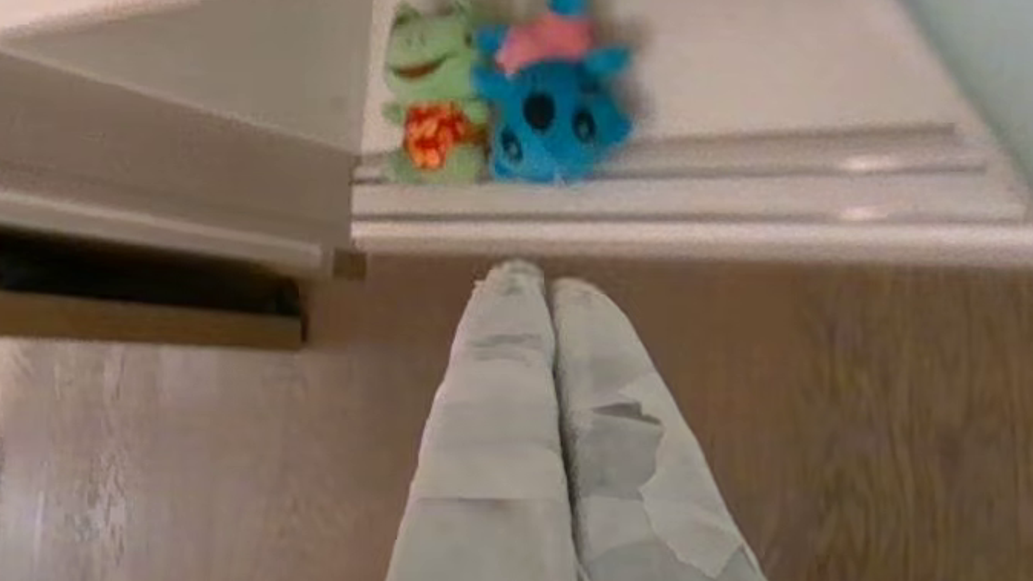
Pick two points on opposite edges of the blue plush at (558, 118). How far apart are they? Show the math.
Real span ≈ 11.6 cm
Edge pixels: (493, 129), (620, 108)
Span in the image = √((620 − 493)² + (129 − 108)²) = 129 px
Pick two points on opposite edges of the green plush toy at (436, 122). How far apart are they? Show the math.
Real span ≈ 16.2 cm
Edge pixels: (436, 16), (436, 183)
Span in the image = 183 − 16 = 167 px
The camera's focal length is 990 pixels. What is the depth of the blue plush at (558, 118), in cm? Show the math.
Depth = focal length × real span / span in the image = 990 × 11.6 / 129 = 89.0 cm
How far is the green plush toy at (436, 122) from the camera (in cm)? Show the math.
Depth = focal length × real span / span in the image = 990 × 16.2 / 167 = 96.0 cm
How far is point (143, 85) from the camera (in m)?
0.879
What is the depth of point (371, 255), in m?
1.213
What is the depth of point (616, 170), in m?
0.944
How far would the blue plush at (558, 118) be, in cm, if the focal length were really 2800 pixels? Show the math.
Depth = focal length × real span / span in the image = 2800 × 11.6 / 129 = 251.8 cm
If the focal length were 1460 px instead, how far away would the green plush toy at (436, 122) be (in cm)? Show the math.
Depth = focal length × real span / span in the image = 1460 × 16.2 / 167 = 141.6 cm
